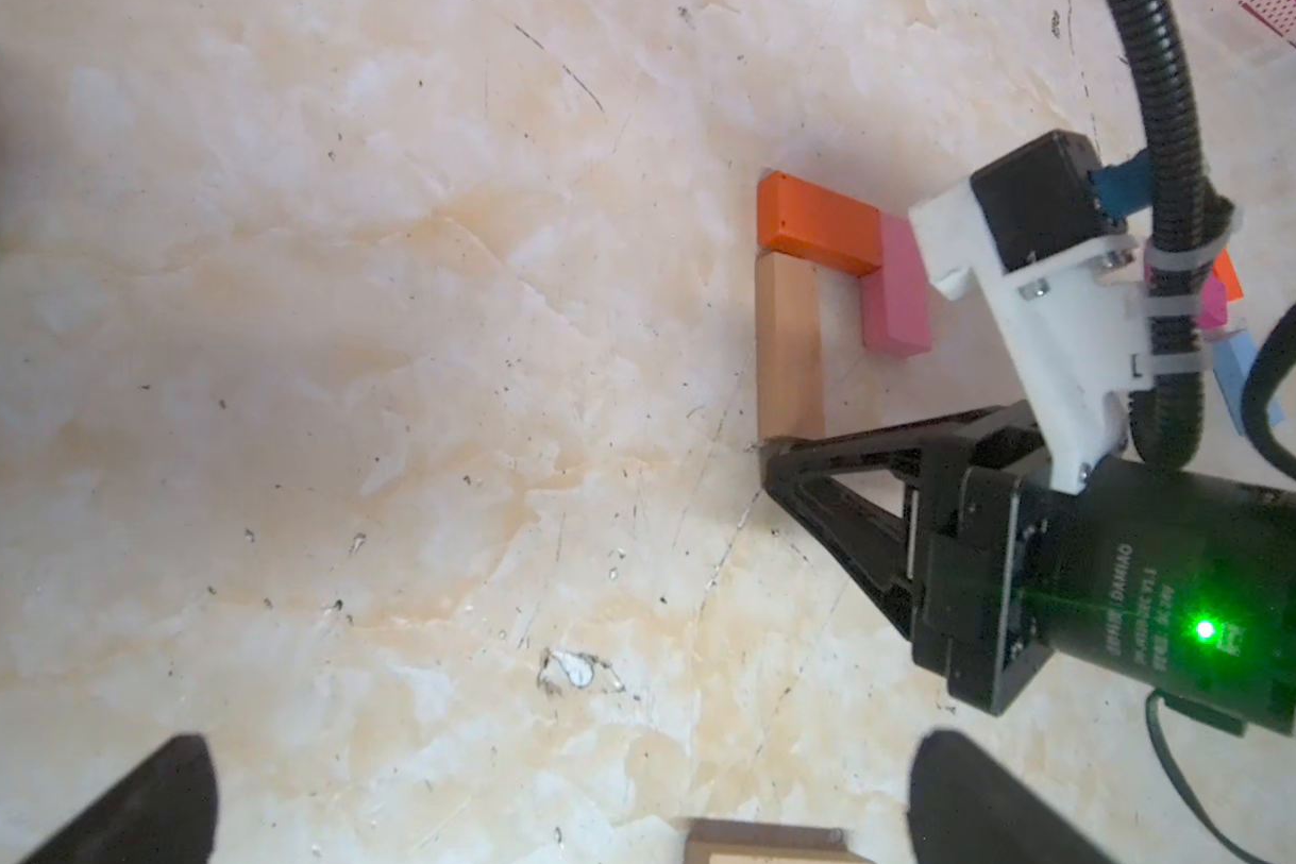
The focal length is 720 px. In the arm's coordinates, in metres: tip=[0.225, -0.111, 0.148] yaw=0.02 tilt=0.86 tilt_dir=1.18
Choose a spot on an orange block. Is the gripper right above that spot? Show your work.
Orange block: pixel (820, 225)
Spot straight below the gripper: (365, 682)
Offset right in the picture ≈ 0.181 m
Offset up in the picture ≈ 0.172 m
Picture right, in the arm's axes = (cos(yaw), sin(yaw)) = (cos(0.02), sin(0.02)) = (1.000, 0.020)
Picture up, in the arm's axes = (-sin(yaw), cos(yaw)) = (-0.020, 1.000)
Move = offset right × picture right + offset up × picture up = 0.181 × (1.000, 0.020) + 0.172 × (-0.020, 1.000) = (0.178, 0.176) m
Goal = tip + move = (0.225, -0.111) + (0.178, 0.176) = (0.403, 0.065) m
Distance to move = √(0.178² + 0.176²) = 0.250 m
Lined up (within 0.02 m)? 0.250 ≥ 0.02, so no
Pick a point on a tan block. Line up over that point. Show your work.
Tan block: pixel (789, 344)
Spot straight below the gripper: (365, 682)
Offset right in the picture ≈ 0.161 m
Offset up in the picture ≈ 0.118 m
Picture right, in the arm's axes = (cos(yaw), sin(yaw)) = (cos(0.02), sin(0.02)) = (1.000, 0.020)
Picture up, in the arm's axes = (-sin(yaw), cos(yaw)) = (-0.020, 1.000)
Move = offset right × picture right + offset up × picture up = 0.161 × (1.000, 0.020) + 0.118 × (-0.020, 1.000) = (0.159, 0.121) m
Goal = tip + move = (0.225, -0.111) + (0.159, 0.121) = (0.384, 0.010) m
Distance to move = √(0.159² + 0.121²) = 0.200 m
Lined up already (within 0.02 m)? 0.200 ≥ 0.02, so no
